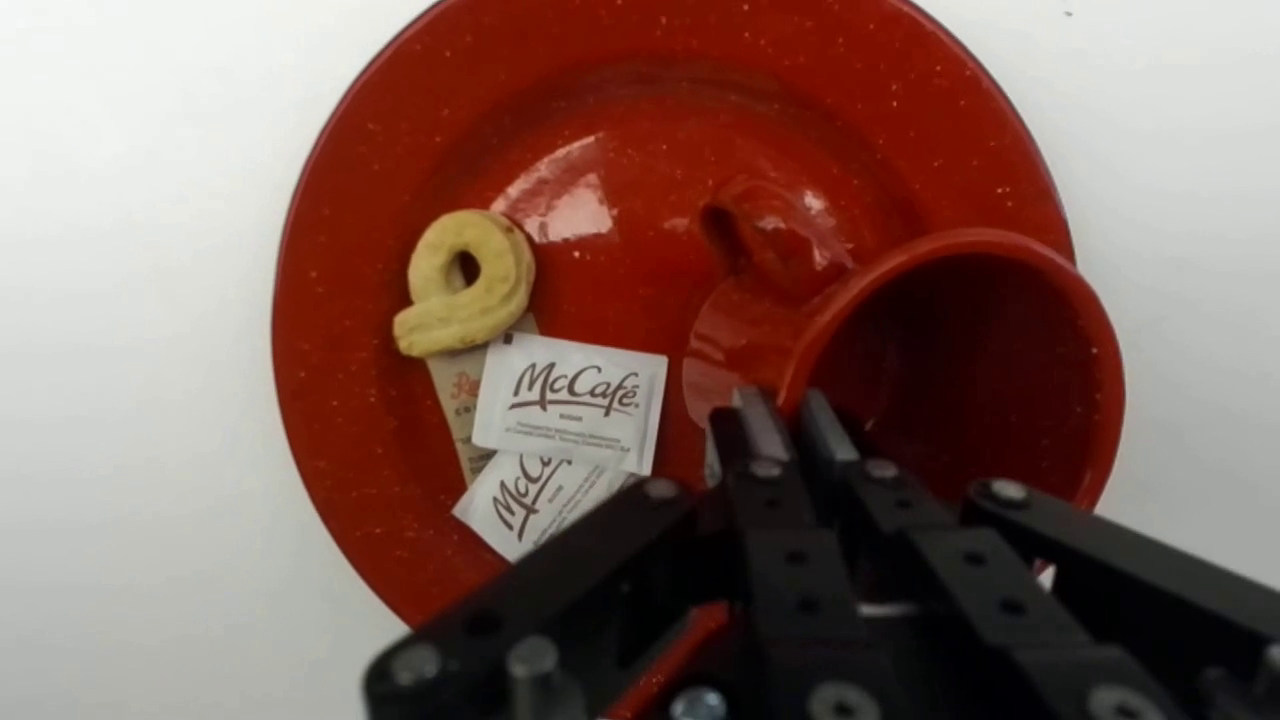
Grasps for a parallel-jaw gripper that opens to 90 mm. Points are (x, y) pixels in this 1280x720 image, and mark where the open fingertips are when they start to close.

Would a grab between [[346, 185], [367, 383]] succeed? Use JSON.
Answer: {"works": false, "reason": "misses"}

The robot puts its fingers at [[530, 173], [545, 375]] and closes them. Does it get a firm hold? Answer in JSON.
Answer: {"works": false, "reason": "slips"}

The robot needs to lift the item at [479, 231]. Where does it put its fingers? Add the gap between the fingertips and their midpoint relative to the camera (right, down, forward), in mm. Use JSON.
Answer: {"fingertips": [[445, 185], [493, 370]], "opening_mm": 66, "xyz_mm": [-59, -28, 256]}

